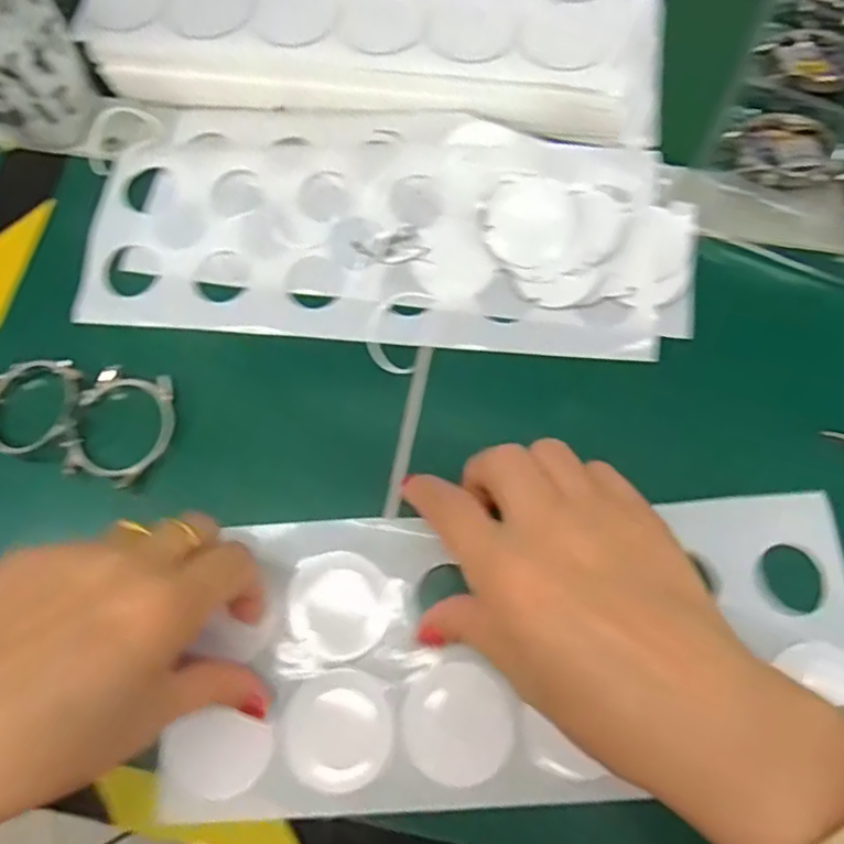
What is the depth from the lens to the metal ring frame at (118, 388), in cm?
30.2
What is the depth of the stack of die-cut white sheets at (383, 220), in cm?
33.3
